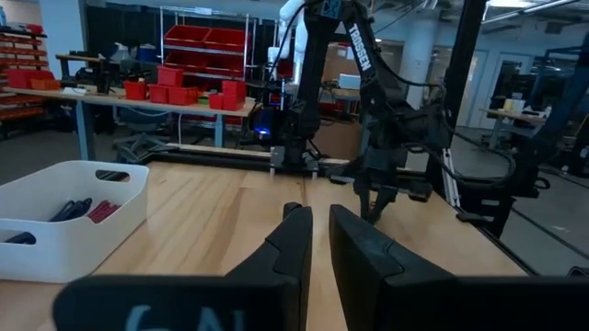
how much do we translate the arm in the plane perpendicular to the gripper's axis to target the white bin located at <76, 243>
0.261 m to the left, 0.139 m down
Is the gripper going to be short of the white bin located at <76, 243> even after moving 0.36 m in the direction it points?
no
